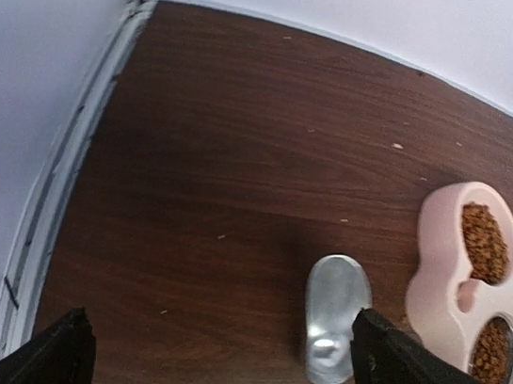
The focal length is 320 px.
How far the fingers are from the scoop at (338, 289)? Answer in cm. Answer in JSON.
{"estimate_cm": 15.4}

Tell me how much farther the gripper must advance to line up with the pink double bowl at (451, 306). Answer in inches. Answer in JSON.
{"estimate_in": 3.7}

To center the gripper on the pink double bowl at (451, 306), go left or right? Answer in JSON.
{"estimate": "right"}

